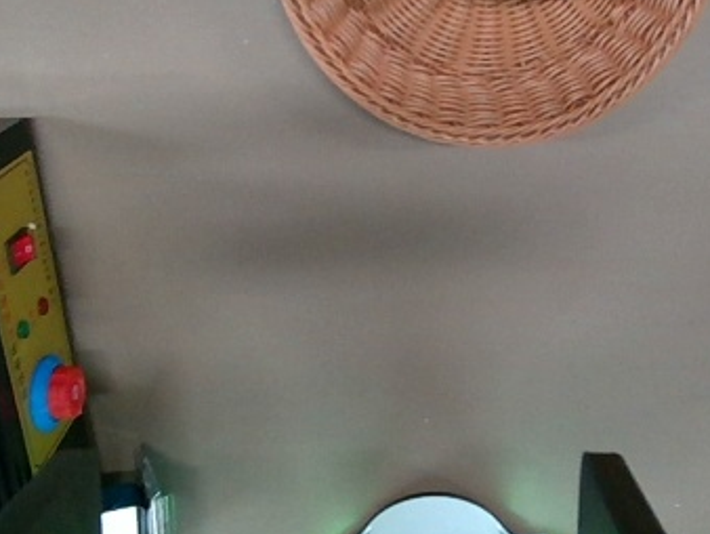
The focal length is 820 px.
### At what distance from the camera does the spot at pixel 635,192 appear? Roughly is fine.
About 62 cm.

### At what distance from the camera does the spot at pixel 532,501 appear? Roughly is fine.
About 75 cm.

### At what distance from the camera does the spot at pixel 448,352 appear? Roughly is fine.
About 69 cm.

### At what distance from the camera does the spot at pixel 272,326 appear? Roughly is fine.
About 69 cm.

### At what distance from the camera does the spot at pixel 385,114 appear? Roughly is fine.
About 55 cm.

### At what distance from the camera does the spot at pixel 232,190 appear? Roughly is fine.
About 64 cm.

